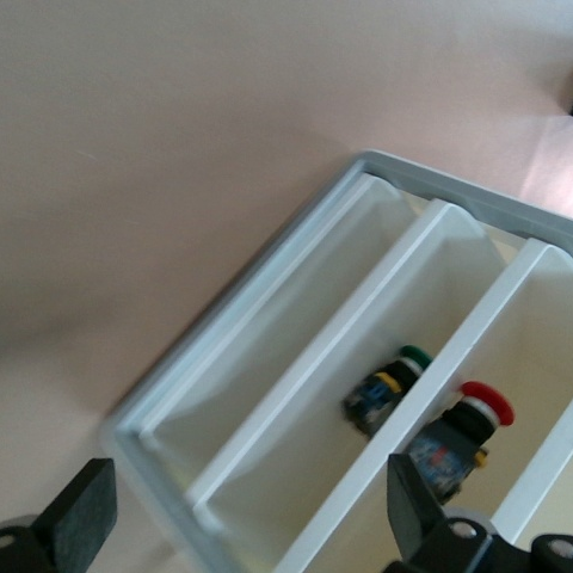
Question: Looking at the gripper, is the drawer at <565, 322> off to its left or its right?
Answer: Right

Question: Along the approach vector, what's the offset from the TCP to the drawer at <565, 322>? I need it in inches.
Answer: 5.2 inches

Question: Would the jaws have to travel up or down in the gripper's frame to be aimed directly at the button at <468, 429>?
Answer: Down

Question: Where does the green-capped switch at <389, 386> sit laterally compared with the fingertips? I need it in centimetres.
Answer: Right 7.9 centimetres

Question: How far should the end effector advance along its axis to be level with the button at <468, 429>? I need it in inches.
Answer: 4.5 inches

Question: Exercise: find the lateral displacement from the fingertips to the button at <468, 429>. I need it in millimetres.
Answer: Right 123 millimetres

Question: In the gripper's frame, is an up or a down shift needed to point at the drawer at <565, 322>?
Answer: Up

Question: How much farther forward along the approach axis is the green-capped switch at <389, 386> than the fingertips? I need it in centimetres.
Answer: 13.5 centimetres

